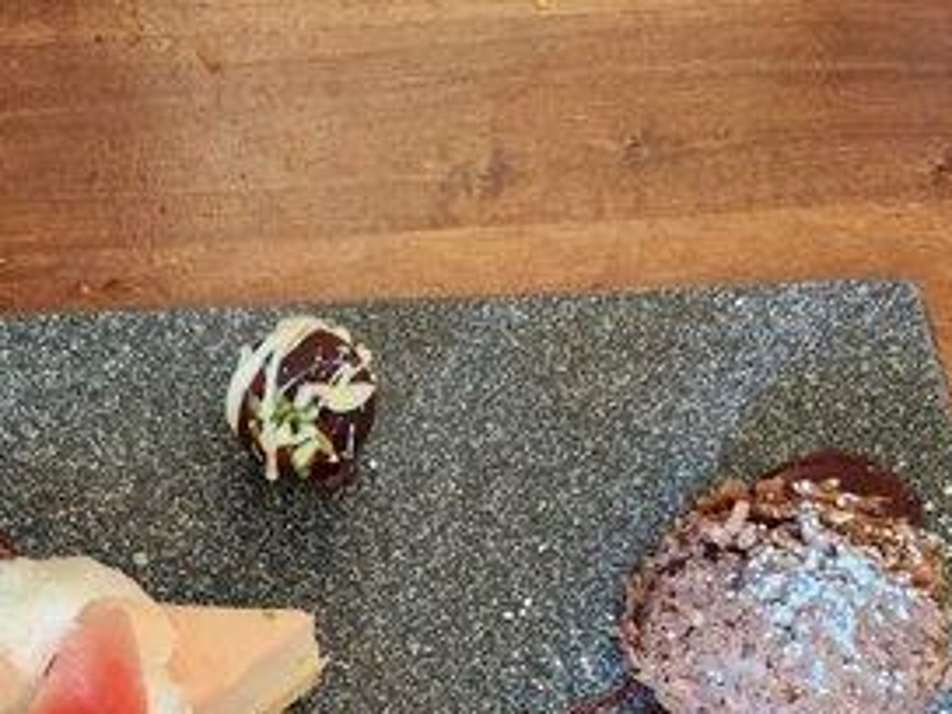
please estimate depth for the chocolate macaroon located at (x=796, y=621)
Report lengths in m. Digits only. 0.585
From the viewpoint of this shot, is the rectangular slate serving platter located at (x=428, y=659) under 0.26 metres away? No
